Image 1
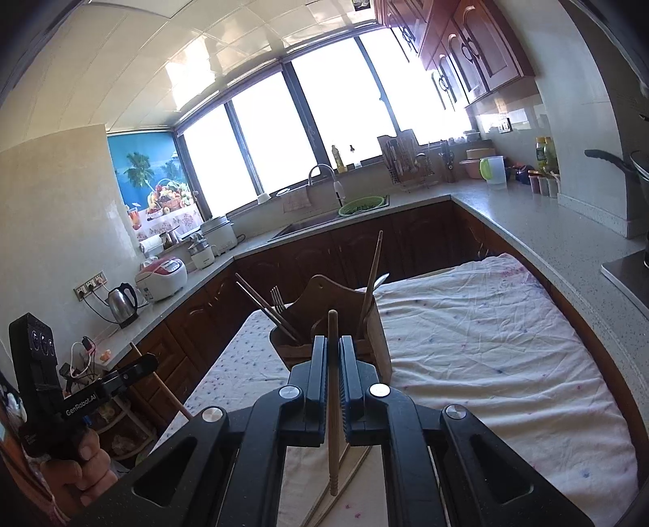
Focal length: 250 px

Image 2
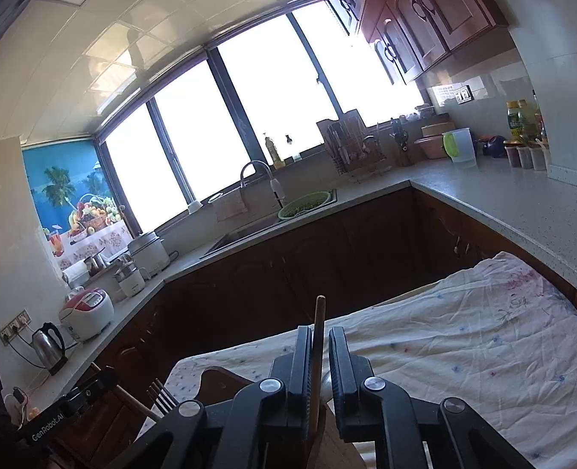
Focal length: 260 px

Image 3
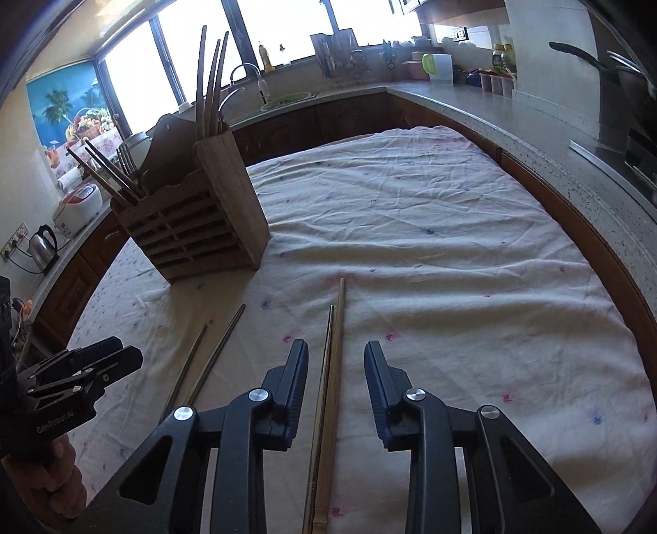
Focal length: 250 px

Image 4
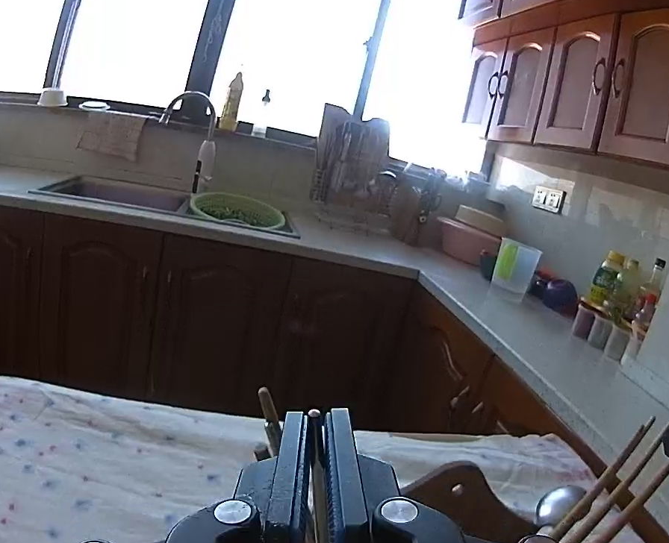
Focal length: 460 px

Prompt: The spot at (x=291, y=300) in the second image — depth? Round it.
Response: That's 1.33 meters.

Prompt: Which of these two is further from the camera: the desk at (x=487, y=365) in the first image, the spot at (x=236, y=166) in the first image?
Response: The spot at (x=236, y=166) in the first image, I'd say.

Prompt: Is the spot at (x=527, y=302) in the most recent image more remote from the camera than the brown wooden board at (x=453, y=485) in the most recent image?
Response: yes

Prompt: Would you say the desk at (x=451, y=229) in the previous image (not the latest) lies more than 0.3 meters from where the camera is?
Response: no

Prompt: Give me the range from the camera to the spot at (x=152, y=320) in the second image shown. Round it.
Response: That's 1.23 meters.

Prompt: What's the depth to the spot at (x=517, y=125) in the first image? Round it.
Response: It's roughly 0.90 meters from the lens.

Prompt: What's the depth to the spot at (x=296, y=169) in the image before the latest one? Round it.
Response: 0.41 meters, roughly.

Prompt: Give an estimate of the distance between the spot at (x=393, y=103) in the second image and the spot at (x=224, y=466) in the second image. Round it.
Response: My estimate is 1.95 meters.

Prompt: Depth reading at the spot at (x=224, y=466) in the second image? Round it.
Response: Depth: 0.04 meters.

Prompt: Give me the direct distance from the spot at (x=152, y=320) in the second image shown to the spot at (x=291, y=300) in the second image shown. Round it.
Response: 0.77 meters

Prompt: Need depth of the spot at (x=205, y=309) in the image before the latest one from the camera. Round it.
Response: Estimated at 0.23 meters.

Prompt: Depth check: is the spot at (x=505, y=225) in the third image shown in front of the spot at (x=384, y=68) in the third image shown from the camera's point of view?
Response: yes

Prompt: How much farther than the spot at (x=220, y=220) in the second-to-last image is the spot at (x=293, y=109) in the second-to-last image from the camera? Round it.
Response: That's about 0.80 meters.

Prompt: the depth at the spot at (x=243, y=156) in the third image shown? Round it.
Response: Close to 1.17 meters.

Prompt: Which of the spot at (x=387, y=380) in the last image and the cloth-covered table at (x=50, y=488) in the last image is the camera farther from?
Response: The spot at (x=387, y=380) in the last image is further away.

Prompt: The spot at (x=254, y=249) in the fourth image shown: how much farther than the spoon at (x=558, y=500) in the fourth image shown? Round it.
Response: It's 0.98 meters deeper.

